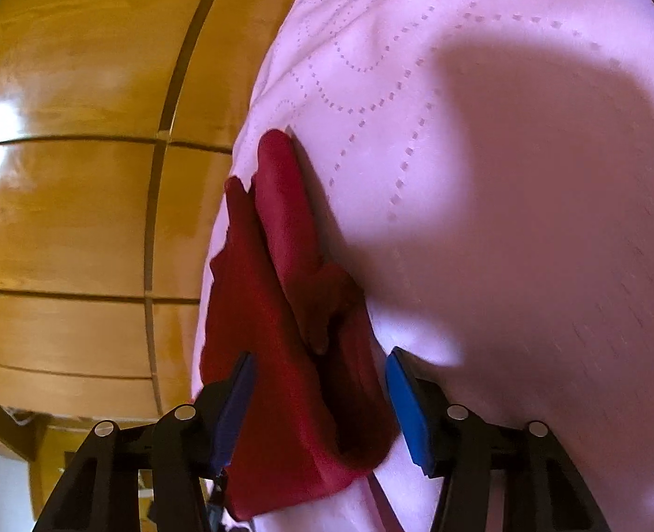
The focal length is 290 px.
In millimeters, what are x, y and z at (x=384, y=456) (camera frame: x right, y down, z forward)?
(24, 79, 100)

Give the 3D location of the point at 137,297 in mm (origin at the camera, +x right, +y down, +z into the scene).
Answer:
(-422, 63, 542)

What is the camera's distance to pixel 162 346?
0.659m

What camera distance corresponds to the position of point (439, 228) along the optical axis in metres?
0.096

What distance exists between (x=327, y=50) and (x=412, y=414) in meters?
0.220

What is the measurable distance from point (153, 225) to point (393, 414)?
0.516 metres

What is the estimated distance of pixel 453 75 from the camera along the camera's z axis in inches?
3.41

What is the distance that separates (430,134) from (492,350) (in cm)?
8.0

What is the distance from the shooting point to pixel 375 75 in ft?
0.409

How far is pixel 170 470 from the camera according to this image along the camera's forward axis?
1.90 inches

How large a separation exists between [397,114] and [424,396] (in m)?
0.112

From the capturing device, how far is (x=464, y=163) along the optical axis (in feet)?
0.284

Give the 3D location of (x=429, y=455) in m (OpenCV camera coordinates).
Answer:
(0.027, 0.049, 0.060)

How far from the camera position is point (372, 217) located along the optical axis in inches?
4.92

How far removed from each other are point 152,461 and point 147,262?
556 mm

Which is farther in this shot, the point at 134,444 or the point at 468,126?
the point at 468,126

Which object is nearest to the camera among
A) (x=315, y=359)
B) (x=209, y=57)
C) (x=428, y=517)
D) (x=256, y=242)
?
(x=428, y=517)

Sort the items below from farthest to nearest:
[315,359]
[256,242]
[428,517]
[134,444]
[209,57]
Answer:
1. [209,57]
2. [256,242]
3. [315,359]
4. [428,517]
5. [134,444]

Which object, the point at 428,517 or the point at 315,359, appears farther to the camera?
the point at 315,359

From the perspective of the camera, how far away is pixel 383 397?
106mm

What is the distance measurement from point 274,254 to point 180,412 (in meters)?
0.102

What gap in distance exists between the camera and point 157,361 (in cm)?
68.9

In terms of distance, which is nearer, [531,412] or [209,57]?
[531,412]
